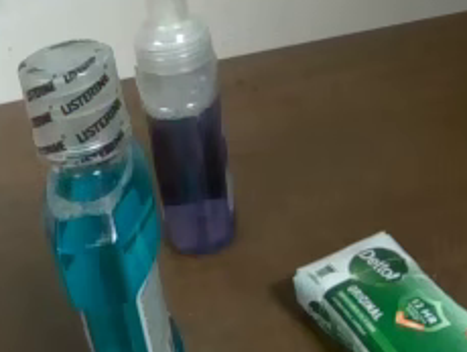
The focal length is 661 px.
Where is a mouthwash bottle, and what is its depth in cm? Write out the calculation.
Pixel: (120, 300)
Edge pixels: (57, 271), (159, 251)
Size in the image = √((159 - 57)² + (271 - 251)²) = 104 px
Actual size ≈ 3.5 cm
Depth = focal length × actual size / size in the image = 661 × 3.5 / 104 = 22.2 cm
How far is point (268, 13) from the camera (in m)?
0.610
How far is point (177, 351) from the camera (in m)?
0.277
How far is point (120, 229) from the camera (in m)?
0.214
